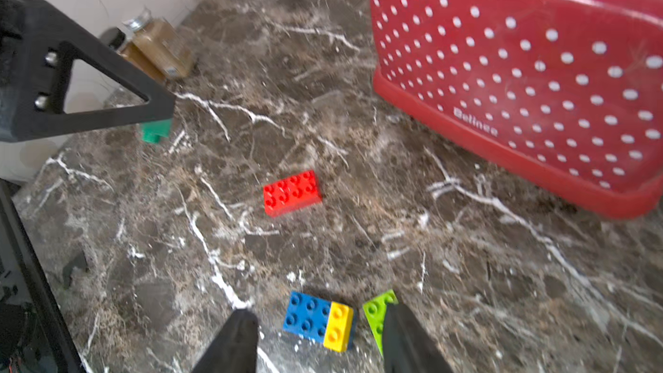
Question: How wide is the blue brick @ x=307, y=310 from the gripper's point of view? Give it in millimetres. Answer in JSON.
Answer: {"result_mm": 40}

